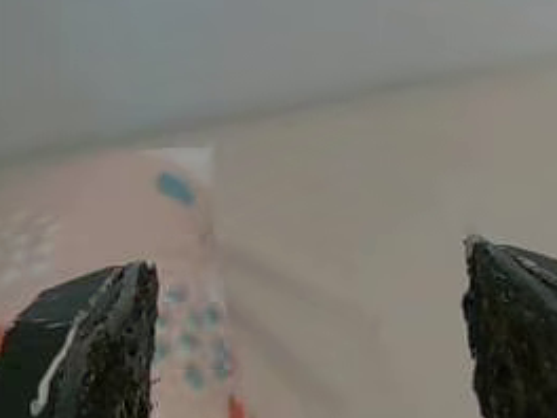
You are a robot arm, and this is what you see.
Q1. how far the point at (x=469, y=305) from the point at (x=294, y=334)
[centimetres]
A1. 59 centimetres.

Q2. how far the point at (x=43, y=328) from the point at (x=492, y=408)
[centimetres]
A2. 5 centimetres.

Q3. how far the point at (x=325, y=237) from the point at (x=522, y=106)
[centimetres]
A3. 29 centimetres.

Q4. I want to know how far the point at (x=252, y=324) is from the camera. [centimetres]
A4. 72 centimetres.

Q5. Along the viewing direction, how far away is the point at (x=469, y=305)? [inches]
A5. 4 inches.

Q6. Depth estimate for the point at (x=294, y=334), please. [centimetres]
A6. 70 centimetres.

